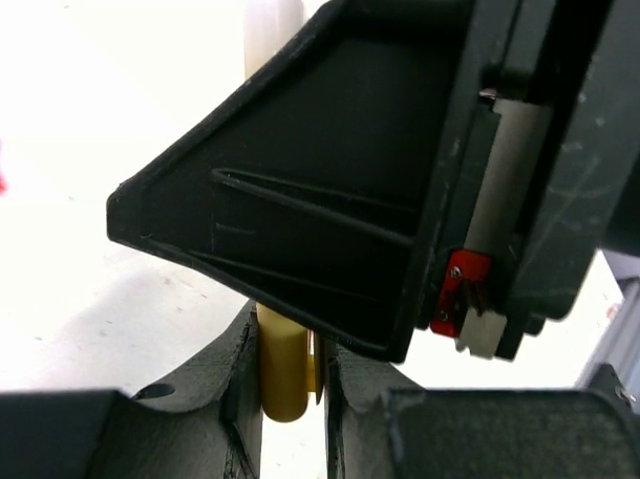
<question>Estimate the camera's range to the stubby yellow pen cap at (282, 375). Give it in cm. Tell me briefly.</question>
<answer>I'd estimate 11.5 cm.</answer>
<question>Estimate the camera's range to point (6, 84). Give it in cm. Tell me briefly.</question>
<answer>I'd estimate 22.6 cm.</answer>
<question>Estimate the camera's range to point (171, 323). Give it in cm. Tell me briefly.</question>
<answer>I'd estimate 24.4 cm.</answer>
